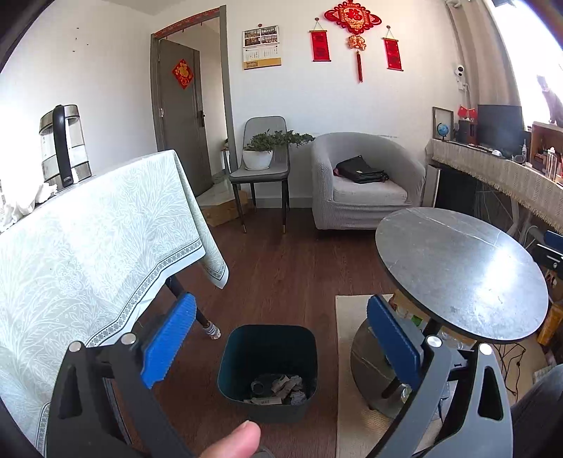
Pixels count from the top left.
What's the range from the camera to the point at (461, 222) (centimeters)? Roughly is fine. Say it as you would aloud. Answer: Forty-five centimetres
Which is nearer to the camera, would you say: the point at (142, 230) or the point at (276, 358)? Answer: The point at (142, 230)
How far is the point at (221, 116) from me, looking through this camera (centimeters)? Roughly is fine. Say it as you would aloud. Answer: Two hundred seventy-six centimetres
